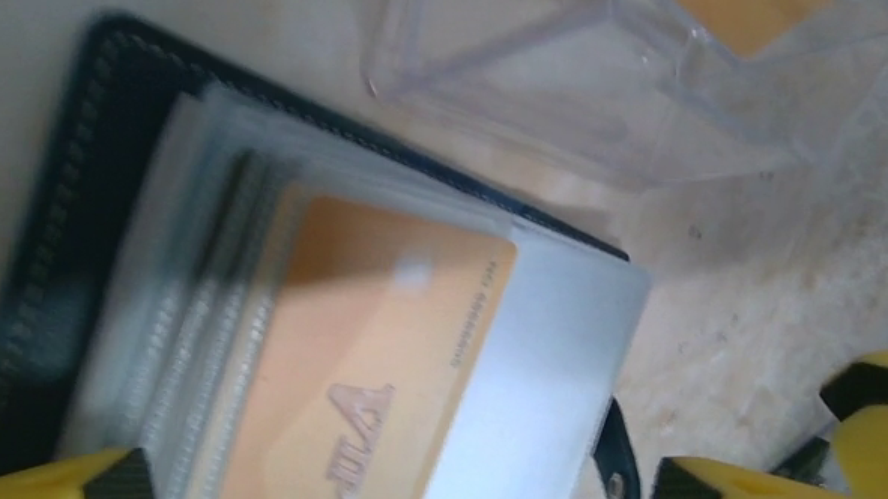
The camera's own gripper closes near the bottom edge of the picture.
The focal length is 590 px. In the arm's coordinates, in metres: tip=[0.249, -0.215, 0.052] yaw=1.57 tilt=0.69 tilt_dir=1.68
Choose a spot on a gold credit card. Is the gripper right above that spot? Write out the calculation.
Gold credit card: at (388, 295)
Going straight down, the gripper lands at: (314, 405)
Offset right in the image ≈ 0.017 m
Offset up in the image ≈ 0.018 m
Image right, in the arm's axes = (cos(yaw), sin(yaw)) = (cos(1.57), sin(1.57)) = (0.001, 1.000)
Image up, in the arm's axes = (-sin(yaw), cos(yaw)) = (-1.000, 0.001)
Move = offset right × image right + offset up × image up = 0.017 × (0.001, 1.000) + 0.018 × (-1.000, 0.001) = (-0.018, 0.017) m
Target = tip + move = (0.249, -0.215) + (-0.018, 0.017) = (0.231, -0.198) m
Distance to move = √((-0.018)² + 0.017²) = 0.025 m
Lined up (within 0.02 m)? 0.025 ≥ 0.02, so no
